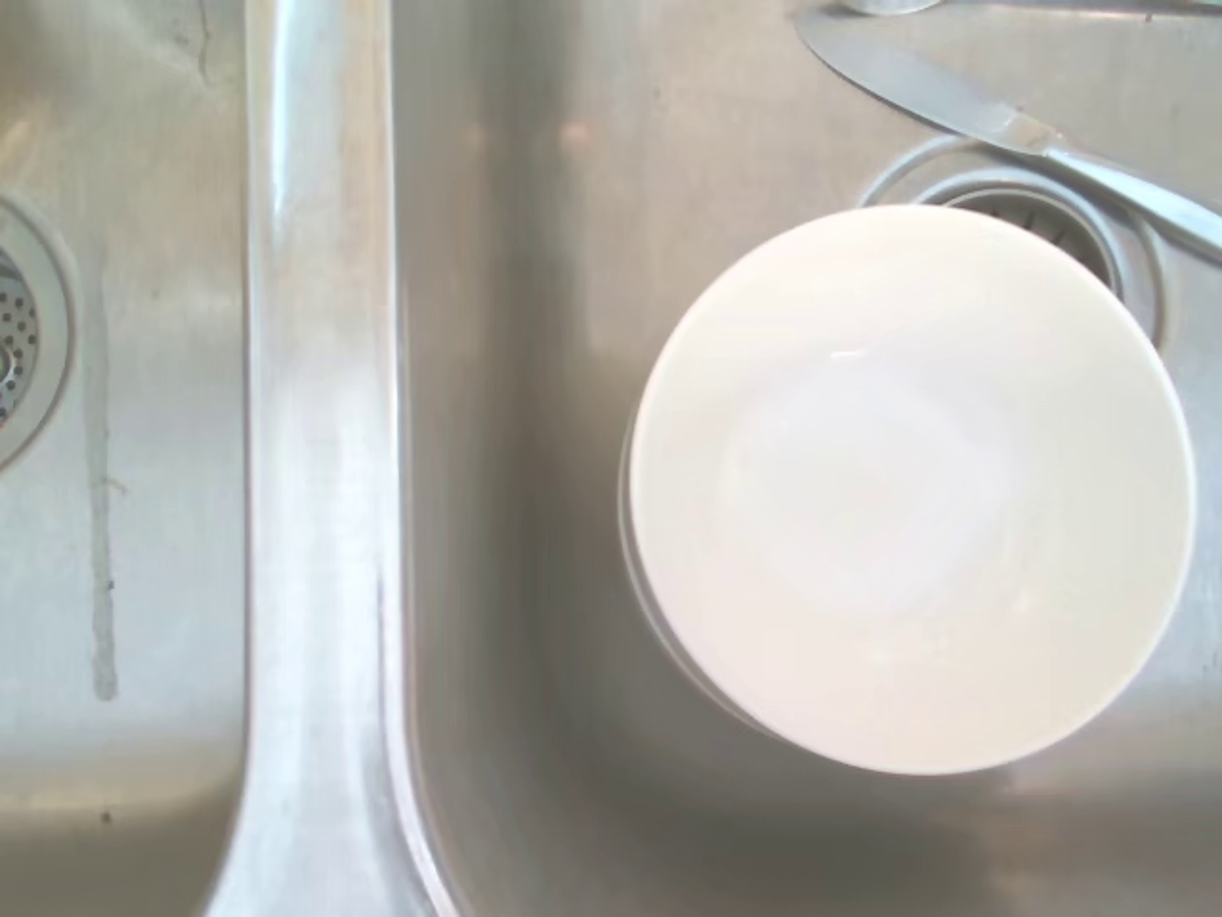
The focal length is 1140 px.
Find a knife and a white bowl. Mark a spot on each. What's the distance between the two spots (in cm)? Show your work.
Knife: pixel (909, 85), depth ≈ 41.7 cm
White bowl: pixel (909, 497), depth ≈ 34.4 cm
Gap in the image plane ≈ 14.8 cm
Depth gap = 41.7 - 34.4 = 7.3 cm
Straight-line distance = sqrt(gap in the image plane^2 + depth gap^2) = sqrt(14.8^2 + 7.3^2) = 16.5 cm
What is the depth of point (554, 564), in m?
0.405
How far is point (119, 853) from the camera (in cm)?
39.0
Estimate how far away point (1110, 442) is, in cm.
32.4
